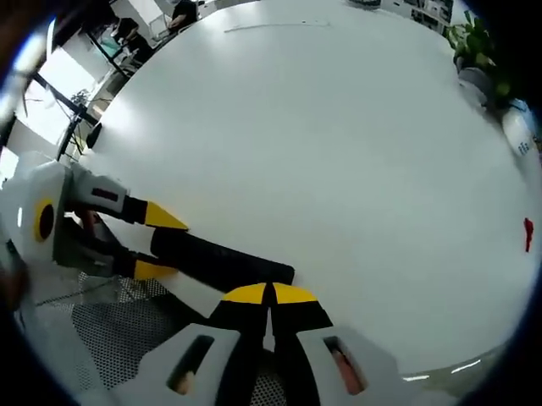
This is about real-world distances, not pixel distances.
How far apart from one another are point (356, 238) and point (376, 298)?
57 mm

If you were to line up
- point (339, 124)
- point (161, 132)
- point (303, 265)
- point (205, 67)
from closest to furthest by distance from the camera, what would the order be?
point (303, 265) < point (339, 124) < point (161, 132) < point (205, 67)

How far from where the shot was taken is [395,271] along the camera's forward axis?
0.385 feet

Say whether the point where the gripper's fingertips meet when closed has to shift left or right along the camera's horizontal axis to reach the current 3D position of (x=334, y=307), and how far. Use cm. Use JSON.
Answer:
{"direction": "right", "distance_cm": 4.1}

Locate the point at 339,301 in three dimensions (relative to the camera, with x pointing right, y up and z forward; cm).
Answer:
(5.7, -8.1, 12.3)

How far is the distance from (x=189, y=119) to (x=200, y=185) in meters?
0.116

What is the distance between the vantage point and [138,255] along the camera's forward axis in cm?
13.7

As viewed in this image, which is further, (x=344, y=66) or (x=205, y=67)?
(x=205, y=67)

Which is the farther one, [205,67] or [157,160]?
[205,67]

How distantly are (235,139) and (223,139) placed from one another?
1.5 cm

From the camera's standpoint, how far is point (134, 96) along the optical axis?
332mm

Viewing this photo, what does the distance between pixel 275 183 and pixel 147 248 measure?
168 mm

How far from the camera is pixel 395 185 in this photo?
0.137 meters

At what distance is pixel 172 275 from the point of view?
0.156 metres

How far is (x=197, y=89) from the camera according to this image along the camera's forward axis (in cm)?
24.1

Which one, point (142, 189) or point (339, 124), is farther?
point (142, 189)

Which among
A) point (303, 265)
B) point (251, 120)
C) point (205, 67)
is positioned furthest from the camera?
point (205, 67)

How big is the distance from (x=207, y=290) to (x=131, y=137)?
320 millimetres

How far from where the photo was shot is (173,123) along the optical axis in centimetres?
22.7

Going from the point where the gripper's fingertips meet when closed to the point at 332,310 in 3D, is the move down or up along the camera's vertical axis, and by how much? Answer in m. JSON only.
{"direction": "down", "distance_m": 0.034}

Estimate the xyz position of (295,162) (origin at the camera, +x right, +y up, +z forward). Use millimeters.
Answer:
(24, 38, 164)

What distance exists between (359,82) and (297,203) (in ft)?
0.625

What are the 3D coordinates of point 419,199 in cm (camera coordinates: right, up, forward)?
(14.4, 0.4, 12.7)

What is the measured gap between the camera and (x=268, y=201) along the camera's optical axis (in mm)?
159

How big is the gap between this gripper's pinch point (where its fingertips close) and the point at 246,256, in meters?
0.034

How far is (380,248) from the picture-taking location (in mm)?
127

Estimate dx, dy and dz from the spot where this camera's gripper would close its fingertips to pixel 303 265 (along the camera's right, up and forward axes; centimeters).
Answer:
(1.6, 0.4, 1.0)
